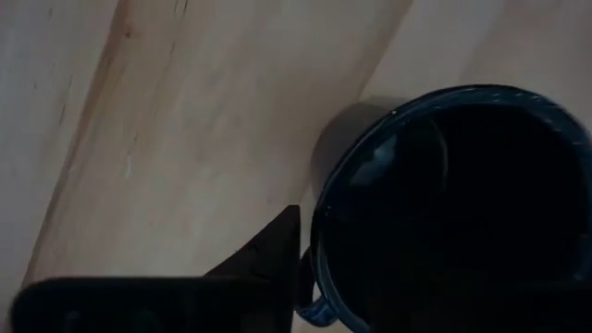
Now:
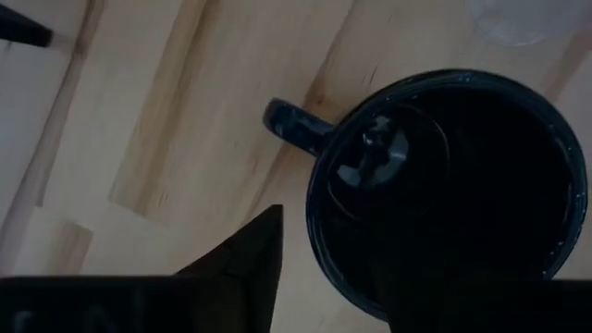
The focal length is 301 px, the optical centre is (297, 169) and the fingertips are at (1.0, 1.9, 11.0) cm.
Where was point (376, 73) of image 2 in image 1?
[188, 3]
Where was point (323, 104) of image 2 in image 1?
[132, 38]
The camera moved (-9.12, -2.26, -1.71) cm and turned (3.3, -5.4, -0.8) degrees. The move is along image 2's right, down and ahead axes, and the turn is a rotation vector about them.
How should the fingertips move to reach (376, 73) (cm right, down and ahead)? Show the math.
Same point in image 1: (188, 3)
Lens distortion: small
Without the rotation = (188, 3) rotated by (-3.3, 5.4, 0.8) degrees = (224, 28)
Parallax in x = 224 - 376 = -152 px
Pixels from centre = 224 - 297 = -73 px
Depth = (focal length · move right - pixels from centre · move ahead) / parallax = (301 · (-9.12) - (-73) · (-1.71)) / (-152) = (-2745.12 - 124.83) / (-152) = -2869.95 / (-152) = 18.9 cm
Right of the camera = (x - centre x) · depth / focal length = (376 - 297) · 18.9 / 301 = 5.0 cm
Down from the camera = (y - centre y) · depth / focal length = (73 - 169) · 18.9 / 301 = -6.0 cm
Offset = (right, down, depth) - fingertips = (5.0, -6.0, 18.9) - (1.0, 1.9, 11.0) = (4.0, -7.9, 7.9) cm
Is that point where the fingertips would close? no
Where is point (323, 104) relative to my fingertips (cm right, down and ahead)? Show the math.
Same point in image 1: (132, 38)
Lens distortion: small
Without the rotation = (132, 38) rotated by (-3.3, 5.4, 0.8) degrees = (172, 61)
Parallax in x = 172 - 323 = -151 px
Pixels from centre = 172 - 297 = -125 px
Depth = (focal length · move right - pixels from centre · move ahead) / parallax = (301 · (-9.12) - (-125) · (-1.71)) / (-151) = (-2745.12 - 213.75) / (-151) = -2958.87 / (-151) = 19.6 cm
Right of the camera = (x - centre x) · depth / focal length = (323 - 297) · 19.6 / 301 = 1.7 cm
Down from the camera = (y - centre y) · depth / focal length = (104 - 169) · 19.6 / 301 = -4.2 cm
Offset = (right, down, depth) - fingertips = (1.7, -4.2, 19.6) - (1.0, 1.9, 11.0) = (0.7, -6.1, 8.6) cm
Is that point where the fingertips would close? no
